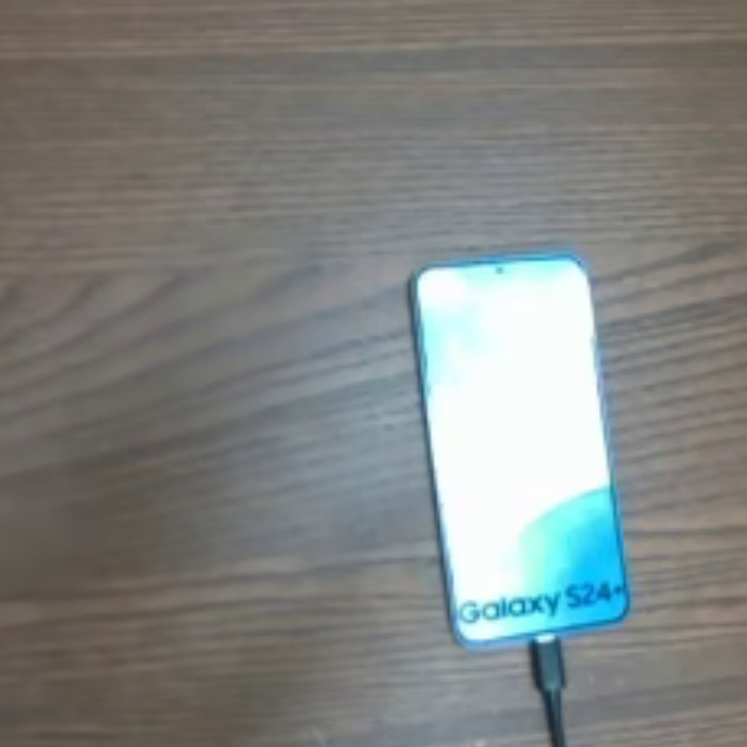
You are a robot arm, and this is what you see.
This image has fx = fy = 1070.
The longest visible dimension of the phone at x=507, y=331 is 15.7 centimetres.
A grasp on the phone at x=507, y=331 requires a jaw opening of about 7.5 centimetres.
